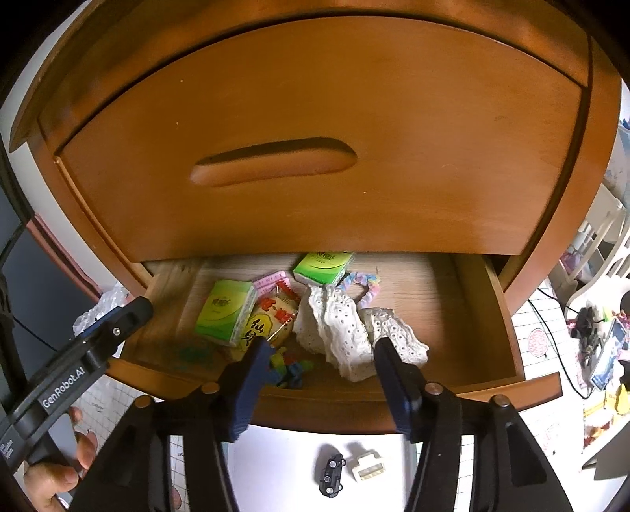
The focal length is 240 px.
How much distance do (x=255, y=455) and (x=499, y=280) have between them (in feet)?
1.339

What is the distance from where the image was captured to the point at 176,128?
3.96 inches

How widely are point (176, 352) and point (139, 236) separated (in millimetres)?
134

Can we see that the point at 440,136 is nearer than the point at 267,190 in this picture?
Yes

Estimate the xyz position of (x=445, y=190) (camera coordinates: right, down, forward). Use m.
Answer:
(0.073, -0.047, 0.116)

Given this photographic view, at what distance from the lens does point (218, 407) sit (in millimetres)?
72

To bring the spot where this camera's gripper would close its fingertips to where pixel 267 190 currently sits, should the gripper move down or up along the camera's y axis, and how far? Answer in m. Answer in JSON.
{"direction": "up", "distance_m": 0.086}

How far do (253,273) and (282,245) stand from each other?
135 mm

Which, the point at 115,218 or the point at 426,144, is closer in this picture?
the point at 426,144

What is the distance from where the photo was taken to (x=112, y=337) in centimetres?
11.2

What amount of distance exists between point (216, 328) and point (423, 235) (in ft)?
0.612

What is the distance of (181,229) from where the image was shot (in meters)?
0.165

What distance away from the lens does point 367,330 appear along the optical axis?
18.2 centimetres

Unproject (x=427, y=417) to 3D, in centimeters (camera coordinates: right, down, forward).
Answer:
(3.8, 4.9, 6.7)

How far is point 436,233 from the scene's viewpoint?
0.467 ft

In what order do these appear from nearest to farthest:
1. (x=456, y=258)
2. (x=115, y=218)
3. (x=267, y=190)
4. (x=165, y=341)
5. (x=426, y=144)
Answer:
(x=426, y=144), (x=267, y=190), (x=115, y=218), (x=165, y=341), (x=456, y=258)

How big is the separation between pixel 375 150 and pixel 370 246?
69mm

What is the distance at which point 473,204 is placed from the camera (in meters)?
0.119

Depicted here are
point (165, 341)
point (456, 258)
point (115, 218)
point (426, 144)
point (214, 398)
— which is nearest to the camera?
point (214, 398)

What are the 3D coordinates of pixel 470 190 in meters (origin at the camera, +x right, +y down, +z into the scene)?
(0.088, -0.048, 0.112)

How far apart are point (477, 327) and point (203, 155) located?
0.267m

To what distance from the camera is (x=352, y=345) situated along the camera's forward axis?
0.559ft

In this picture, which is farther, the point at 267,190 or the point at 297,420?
the point at 267,190

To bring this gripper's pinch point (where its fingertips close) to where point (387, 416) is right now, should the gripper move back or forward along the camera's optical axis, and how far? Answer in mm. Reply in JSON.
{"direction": "back", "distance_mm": 24}

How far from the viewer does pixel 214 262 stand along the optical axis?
0.311 metres

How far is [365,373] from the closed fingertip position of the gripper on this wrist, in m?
0.067

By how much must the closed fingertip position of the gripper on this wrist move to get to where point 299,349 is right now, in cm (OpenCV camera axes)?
(-1.6, 3.2, 8.8)
